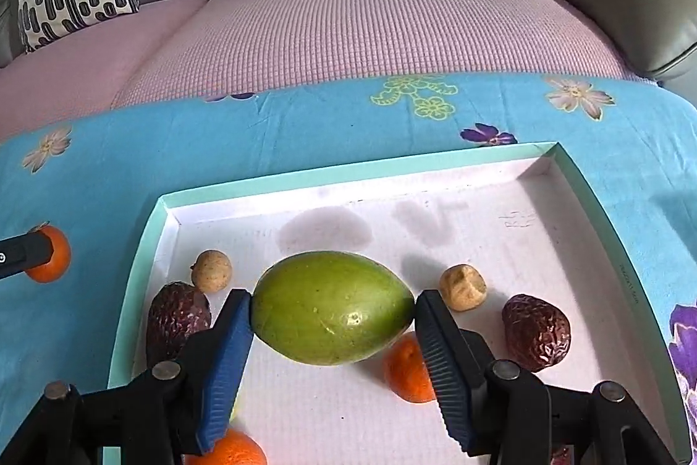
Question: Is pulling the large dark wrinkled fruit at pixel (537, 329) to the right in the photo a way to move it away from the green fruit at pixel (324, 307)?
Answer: yes

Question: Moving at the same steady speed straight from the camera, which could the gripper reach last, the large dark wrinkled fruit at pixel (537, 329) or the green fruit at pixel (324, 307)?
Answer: the large dark wrinkled fruit

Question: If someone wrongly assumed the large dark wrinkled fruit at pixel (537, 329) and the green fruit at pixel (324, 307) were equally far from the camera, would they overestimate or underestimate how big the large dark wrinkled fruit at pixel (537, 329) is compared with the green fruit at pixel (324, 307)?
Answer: underestimate

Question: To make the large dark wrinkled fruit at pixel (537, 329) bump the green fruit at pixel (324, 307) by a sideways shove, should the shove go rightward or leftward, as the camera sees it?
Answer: leftward

